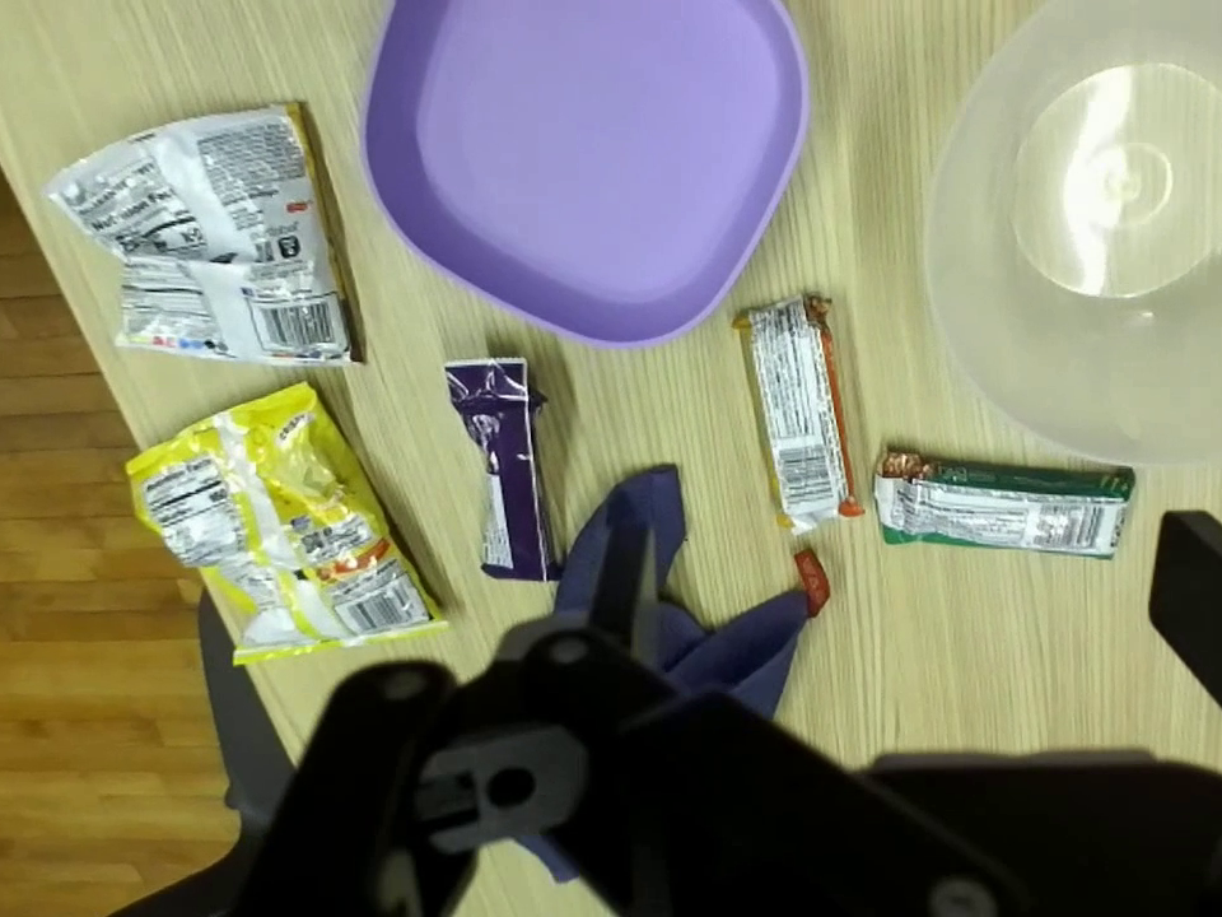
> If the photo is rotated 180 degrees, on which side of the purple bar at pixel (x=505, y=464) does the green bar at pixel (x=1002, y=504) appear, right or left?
left
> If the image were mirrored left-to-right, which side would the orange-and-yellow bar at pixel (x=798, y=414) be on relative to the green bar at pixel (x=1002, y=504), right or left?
right
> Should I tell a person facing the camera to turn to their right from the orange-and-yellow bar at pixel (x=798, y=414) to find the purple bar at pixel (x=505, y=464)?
yes
